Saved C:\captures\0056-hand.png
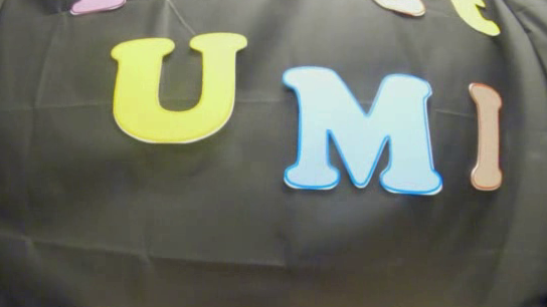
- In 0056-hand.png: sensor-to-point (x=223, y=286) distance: 69.7 centimeters
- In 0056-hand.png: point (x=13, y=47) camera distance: 79.7 centimeters
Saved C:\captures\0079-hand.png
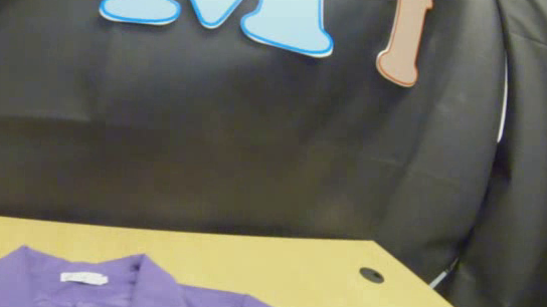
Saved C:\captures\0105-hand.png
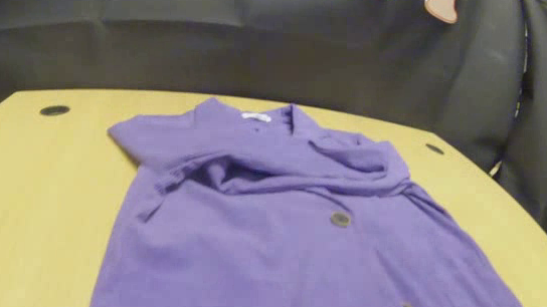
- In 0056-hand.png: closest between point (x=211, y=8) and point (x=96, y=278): point (x=96, y=278)
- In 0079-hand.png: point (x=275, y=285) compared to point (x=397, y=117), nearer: point (x=275, y=285)
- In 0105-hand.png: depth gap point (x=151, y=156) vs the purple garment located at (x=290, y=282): 12.6 centimeters
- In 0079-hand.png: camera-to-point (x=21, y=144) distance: 40.3 centimeters
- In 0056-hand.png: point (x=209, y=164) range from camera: 76.2 centimeters
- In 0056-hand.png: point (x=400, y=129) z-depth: 75.2 centimeters
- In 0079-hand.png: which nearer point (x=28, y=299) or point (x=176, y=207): point (x=28, y=299)
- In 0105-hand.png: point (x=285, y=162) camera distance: 44.7 centimeters
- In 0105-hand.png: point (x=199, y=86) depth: 76.8 centimeters
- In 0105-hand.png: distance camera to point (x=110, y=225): 28.3 centimeters
